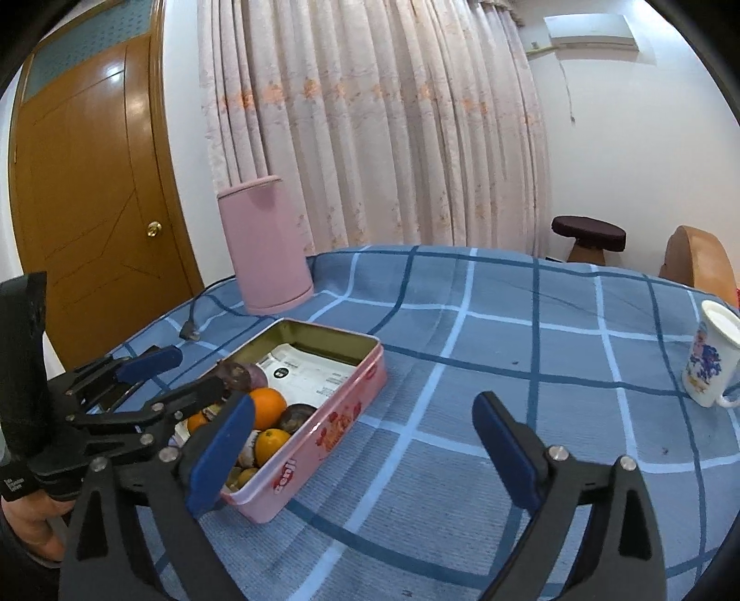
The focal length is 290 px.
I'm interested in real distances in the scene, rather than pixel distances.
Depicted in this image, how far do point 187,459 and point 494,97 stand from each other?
226.0 centimetres

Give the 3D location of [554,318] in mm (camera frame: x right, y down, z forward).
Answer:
(264, 3, 323)

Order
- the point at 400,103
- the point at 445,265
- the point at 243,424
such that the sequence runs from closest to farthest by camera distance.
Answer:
the point at 243,424
the point at 445,265
the point at 400,103

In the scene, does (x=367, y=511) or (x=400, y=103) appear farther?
(x=400, y=103)

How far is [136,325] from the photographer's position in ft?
3.01

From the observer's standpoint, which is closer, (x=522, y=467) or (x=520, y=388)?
(x=522, y=467)

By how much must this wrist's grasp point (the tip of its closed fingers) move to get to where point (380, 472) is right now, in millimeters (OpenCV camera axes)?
(14, 85, 68)

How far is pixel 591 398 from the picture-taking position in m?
0.20

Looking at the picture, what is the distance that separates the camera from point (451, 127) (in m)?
1.25

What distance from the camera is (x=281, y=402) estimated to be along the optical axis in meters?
0.24

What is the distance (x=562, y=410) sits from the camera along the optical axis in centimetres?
20.5

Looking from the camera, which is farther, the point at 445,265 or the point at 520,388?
the point at 445,265

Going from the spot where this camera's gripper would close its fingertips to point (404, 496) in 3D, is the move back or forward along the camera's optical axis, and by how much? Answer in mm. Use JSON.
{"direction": "forward", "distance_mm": 45}

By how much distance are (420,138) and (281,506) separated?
1519mm

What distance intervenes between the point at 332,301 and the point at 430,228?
3.796 feet

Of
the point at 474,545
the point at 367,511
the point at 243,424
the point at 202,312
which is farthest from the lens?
the point at 202,312

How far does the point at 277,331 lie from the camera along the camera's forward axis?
0.35m

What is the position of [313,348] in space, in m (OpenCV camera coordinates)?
(-0.060, 0.040, 0.350)

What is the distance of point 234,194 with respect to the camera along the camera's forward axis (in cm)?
38.6

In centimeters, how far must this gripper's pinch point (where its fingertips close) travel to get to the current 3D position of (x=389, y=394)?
15.3

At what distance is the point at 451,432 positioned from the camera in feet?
0.72

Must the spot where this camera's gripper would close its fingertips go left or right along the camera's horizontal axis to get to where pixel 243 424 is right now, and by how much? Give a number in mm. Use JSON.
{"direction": "left", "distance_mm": 47}

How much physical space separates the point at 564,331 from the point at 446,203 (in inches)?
49.02

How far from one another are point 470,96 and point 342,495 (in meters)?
1.95

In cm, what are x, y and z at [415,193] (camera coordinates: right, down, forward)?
(27.6, -63.1, 134.2)

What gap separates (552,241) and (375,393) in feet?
8.57

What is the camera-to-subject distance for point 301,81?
857 millimetres
